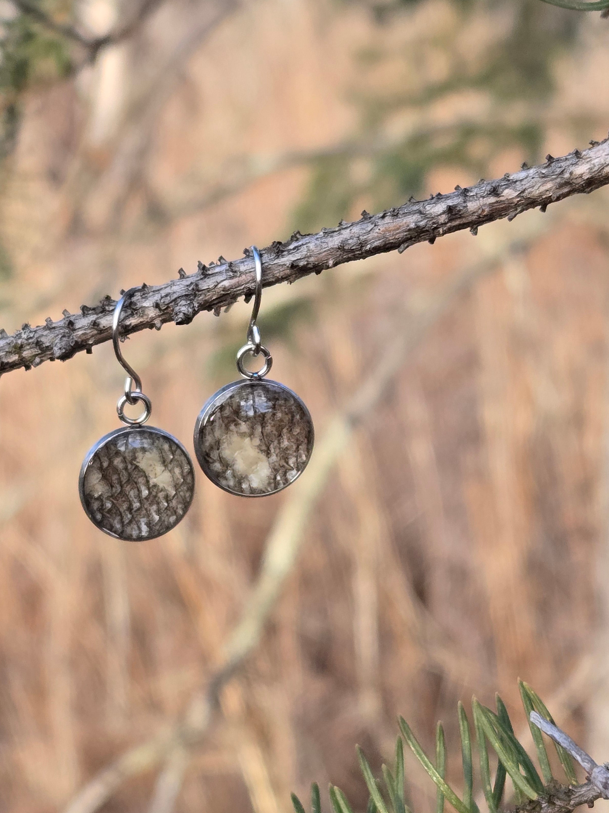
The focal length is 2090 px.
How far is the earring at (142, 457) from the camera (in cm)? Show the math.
Opposite edges: (135, 288), (88, 515)
Physical size: about 2.7 cm
Size in pixels = sqrt((135 - 88)^2 + (515 - 288)^2) = 232 px
Distance from the camera = focal length * physical size / size in pixels = 2090 * 2.7 / 232 = 24.3 cm
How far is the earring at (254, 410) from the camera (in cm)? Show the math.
Opposite edges: (260, 262), (197, 460)
Physical size: about 2.4 cm
Size in pixels = sqrt((260 - 197)^2 + (460 - 262)^2) = 208 px
Distance from the camera = focal length * physical size / size in pixels = 2090 * 2.4 / 208 = 24.1 cm
